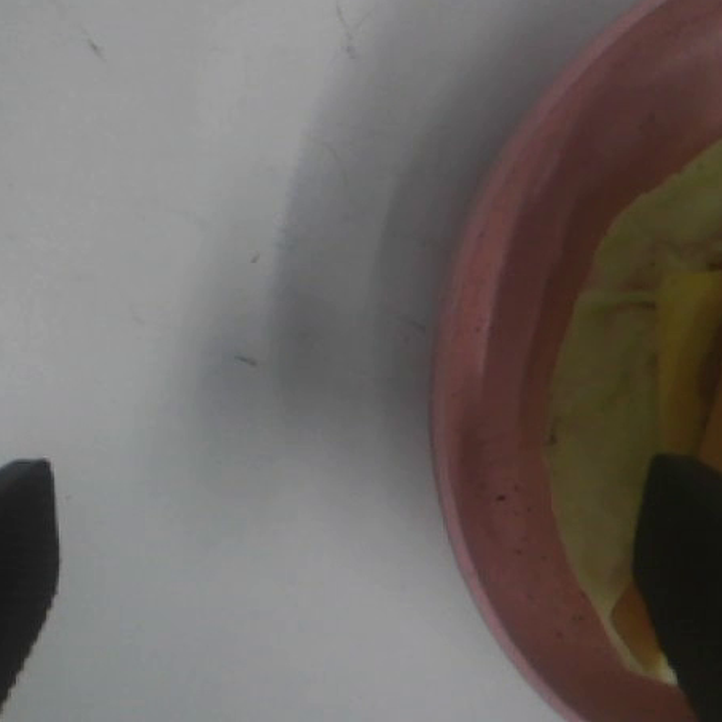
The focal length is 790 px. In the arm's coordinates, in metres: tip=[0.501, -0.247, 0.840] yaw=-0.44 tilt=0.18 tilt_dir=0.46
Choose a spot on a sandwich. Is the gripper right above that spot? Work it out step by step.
Sandwich: at (636, 389)
Going straight down, the gripper lands at: (303, 355)
Error right in the image: about 0.075 m
Error up in the image: about -0.002 m
Image right, in the arm's axes = (cos(yaw), sin(yaw)) = (cos(-0.44), sin(-0.44)) = (0.905, -0.426)
Image up, in the arm's axes = (-sin(yaw), cos(yaw)) = (0.426, 0.905)
Move = error right * image right + error up * image up = 0.075 * (0.905, -0.426) + (-0.002) * (0.426, 0.905) = (0.067, -0.034) m
New position = tip + move = (0.501, -0.247) + (0.067, -0.034) = (0.568, -0.281) m
Distance to move = sqrt(0.067^2 + (-0.034)^2) = 0.075 m
Lined up (within 0.02 m)? 0.075 >= 0.02, so no
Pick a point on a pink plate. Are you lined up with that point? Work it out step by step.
Pink plate: at (477, 434)
Going straight down, the gripper lands at: (303, 355)
Error right in the image: about 0.043 m
Error up in the image: about -0.018 m
Image right, in the arm's axes = (cos(yaw), sin(yaw)) = (cos(-0.44), sin(-0.44)) = (0.905, -0.426)
Image up, in the arm's axes = (-sin(yaw), cos(yaw)) = (0.426, 0.905)
Move = error right * image right + error up * image up = 0.043 * (0.905, -0.426) + (-0.018) * (0.426, 0.905) = (0.031, -0.035) m
New position = tip + move = (0.501, -0.247) + (0.031, -0.035) = (0.532, -0.282) m
Distance to move = sqrt(0.031^2 + (-0.035)^2) = 0.047 m
Lined up (within 0.02 m)? 0.047 >= 0.02, so no
